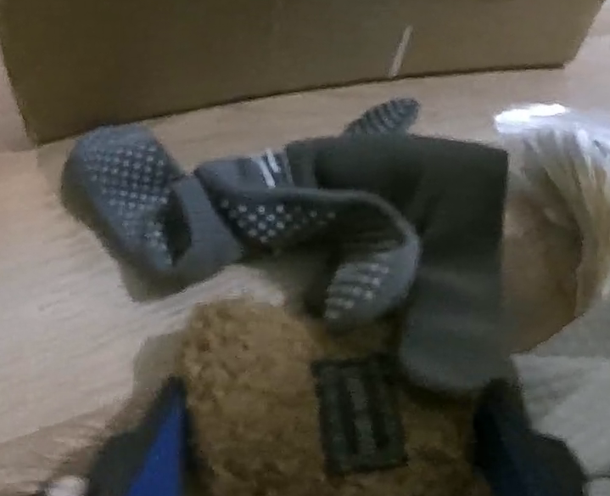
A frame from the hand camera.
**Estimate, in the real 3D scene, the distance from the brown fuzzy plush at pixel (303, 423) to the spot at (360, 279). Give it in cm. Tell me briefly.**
Somewhere around 3.5 centimetres.

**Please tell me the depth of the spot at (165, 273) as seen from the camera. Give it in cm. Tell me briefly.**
It's about 13.5 centimetres away.

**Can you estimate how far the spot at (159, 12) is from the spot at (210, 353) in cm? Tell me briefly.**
Close to 10.2 centimetres.

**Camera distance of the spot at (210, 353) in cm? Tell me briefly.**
About 11.2 centimetres.

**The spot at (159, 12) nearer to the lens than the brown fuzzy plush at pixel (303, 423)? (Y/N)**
N.

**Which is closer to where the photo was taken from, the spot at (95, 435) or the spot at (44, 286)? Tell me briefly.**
Should be the spot at (95, 435).

